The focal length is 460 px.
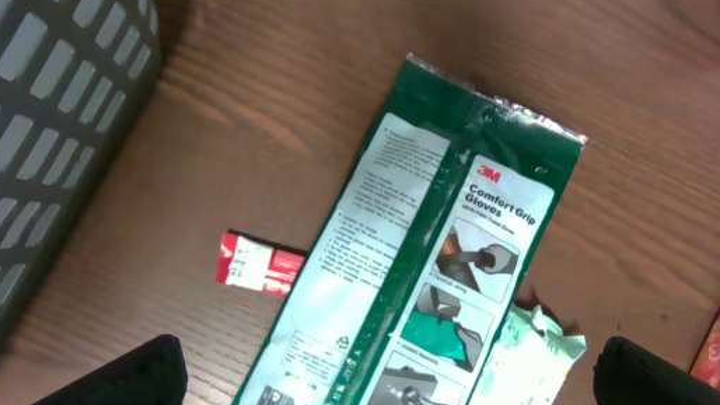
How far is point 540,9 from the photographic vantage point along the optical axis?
1.158ft

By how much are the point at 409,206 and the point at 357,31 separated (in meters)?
0.141

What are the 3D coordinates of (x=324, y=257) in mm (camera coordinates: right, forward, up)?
(-23, 296, -35)

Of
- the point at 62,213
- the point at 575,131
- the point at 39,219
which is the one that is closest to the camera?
the point at 39,219

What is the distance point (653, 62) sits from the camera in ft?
1.159

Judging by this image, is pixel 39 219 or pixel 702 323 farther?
pixel 702 323

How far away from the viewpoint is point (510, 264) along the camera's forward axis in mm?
295

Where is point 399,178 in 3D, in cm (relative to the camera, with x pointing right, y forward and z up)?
(2.7, 30.4, 1.6)

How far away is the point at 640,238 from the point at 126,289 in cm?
37.1

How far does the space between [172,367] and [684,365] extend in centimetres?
37.3

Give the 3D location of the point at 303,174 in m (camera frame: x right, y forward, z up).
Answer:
(-0.040, 0.325, 0.020)

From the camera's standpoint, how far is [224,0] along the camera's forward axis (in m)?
0.338

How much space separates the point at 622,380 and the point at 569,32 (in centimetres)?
34.0

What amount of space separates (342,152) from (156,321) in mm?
169

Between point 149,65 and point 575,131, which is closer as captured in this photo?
point 149,65

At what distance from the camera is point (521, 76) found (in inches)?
13.57

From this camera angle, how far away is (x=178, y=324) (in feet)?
1.013

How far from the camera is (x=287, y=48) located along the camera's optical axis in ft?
1.104

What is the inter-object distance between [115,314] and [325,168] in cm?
16.9

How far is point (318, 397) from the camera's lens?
285 millimetres

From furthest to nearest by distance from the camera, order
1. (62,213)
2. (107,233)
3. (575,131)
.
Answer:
(575,131) > (107,233) > (62,213)

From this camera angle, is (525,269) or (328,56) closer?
(525,269)

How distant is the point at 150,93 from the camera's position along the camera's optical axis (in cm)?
32.7
